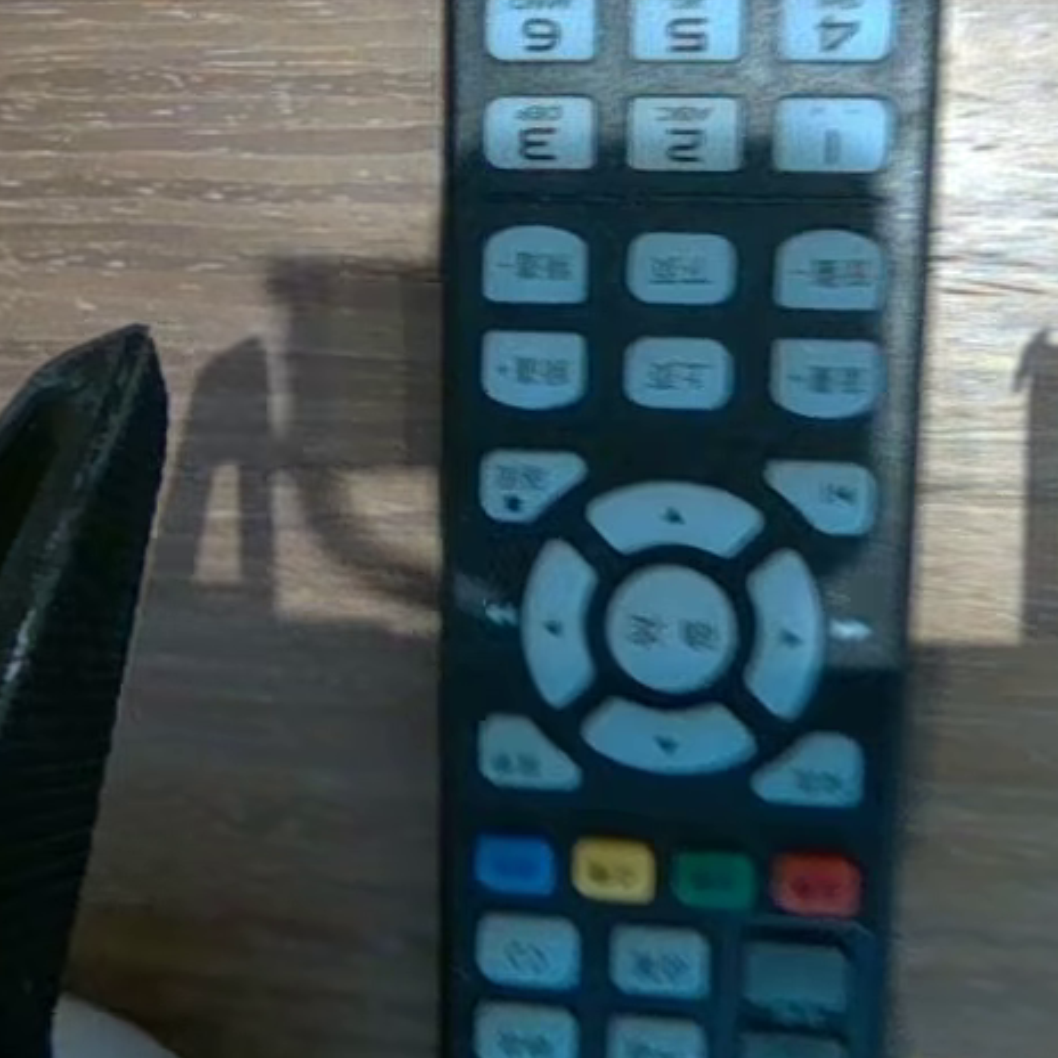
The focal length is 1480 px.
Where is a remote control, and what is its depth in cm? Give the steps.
Position in the image: (698, 23)
Opposite edges: (447, 401), (915, 411)
Size in pixels = √((915 - 447)² + (411 - 401)²) = 468 px
Real size ≈ 4.7 cm
Distance from the camera = focal length × real size / size in pixels = 1480 × 4.7 / 468 = 14.9 cm
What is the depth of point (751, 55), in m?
0.144
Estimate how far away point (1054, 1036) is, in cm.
16.9
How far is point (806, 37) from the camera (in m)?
0.142
